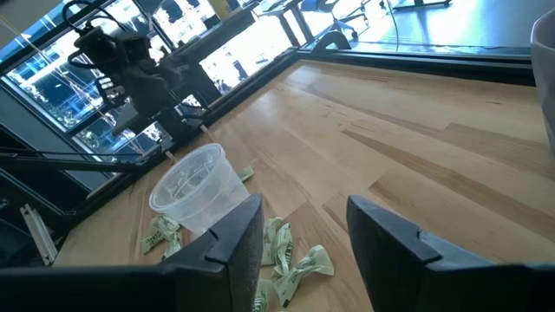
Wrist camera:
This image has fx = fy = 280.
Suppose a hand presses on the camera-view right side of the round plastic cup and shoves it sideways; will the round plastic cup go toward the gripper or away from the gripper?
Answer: away from the gripper
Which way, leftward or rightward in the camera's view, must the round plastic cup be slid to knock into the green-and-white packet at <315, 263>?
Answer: rightward
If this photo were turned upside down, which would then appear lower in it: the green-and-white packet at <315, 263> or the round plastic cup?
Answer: the round plastic cup
